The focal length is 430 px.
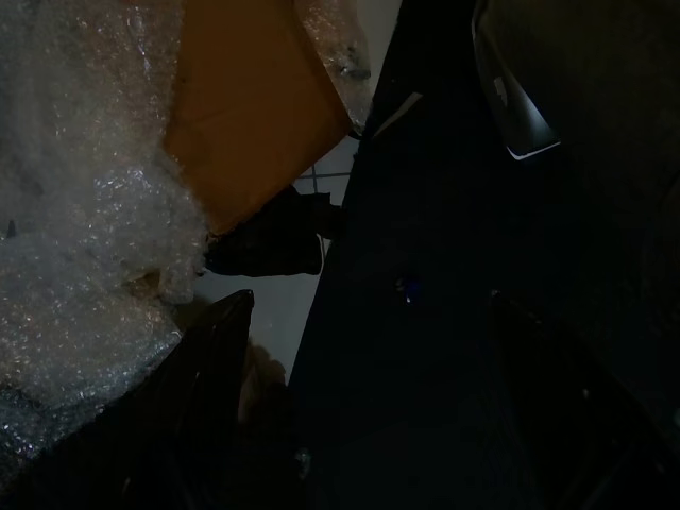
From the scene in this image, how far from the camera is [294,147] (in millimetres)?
417

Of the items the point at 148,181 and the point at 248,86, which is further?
the point at 248,86

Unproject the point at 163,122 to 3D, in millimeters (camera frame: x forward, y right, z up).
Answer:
(250, -103, 75)

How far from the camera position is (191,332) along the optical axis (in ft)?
0.278

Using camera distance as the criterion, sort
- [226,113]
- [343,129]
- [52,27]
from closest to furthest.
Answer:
[52,27] < [226,113] < [343,129]

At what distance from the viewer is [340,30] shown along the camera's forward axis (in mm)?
525

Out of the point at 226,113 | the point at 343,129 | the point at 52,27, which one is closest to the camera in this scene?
the point at 52,27

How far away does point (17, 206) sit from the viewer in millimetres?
243

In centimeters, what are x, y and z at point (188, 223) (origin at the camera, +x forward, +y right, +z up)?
(28.9, -10.2, 2.0)

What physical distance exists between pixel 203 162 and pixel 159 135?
0.061 m

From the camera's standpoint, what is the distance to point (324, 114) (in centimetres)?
46.5

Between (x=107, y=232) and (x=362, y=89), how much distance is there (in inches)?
15.42

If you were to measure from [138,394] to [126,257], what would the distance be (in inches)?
9.05

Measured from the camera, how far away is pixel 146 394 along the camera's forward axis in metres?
0.070

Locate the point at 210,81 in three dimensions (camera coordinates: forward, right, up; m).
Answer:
(0.339, -0.103, 0.134)

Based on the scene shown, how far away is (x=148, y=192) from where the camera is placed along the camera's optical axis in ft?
0.852

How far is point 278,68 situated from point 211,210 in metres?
0.181

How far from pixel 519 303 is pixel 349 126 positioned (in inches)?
17.21

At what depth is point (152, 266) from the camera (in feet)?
0.961

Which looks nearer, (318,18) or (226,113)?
(226,113)

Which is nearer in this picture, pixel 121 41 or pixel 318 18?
pixel 121 41

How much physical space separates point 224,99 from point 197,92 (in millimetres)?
30

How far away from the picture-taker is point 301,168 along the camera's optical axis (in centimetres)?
42.1
